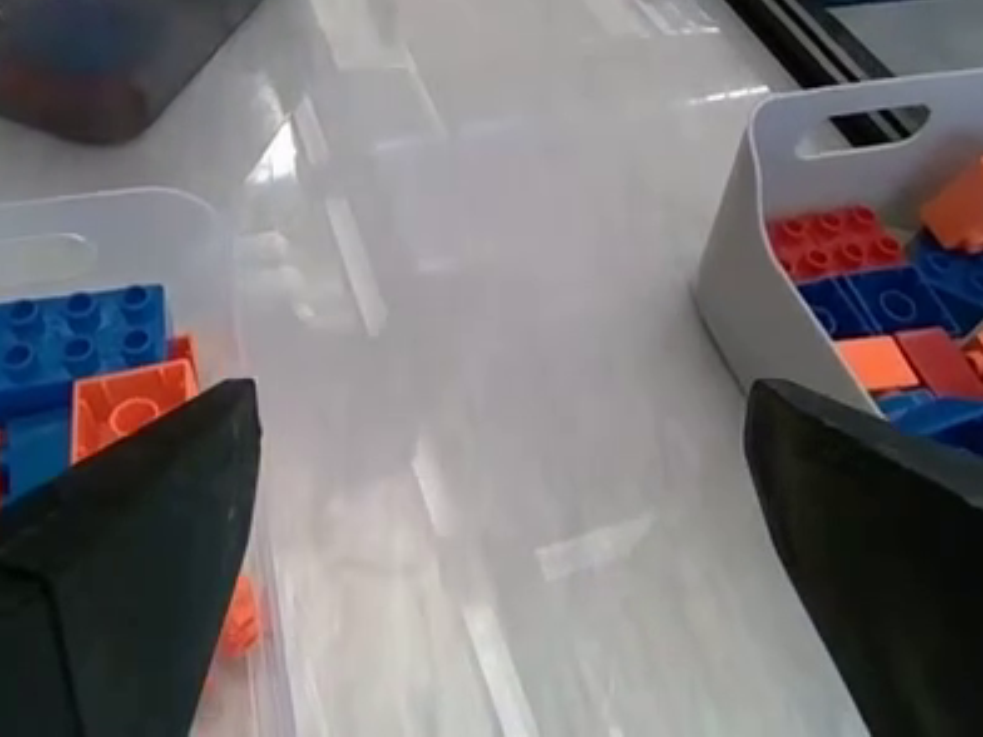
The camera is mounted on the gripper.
If the left side of the image is trimmed away right up to the gripper, is the small blue block at x=961, y=274 removed?
Answer:
no
Is the statement 'the small blue block at x=961, y=274 is to the right of the gripper, as the camera sees it' true or false?
Answer:
true
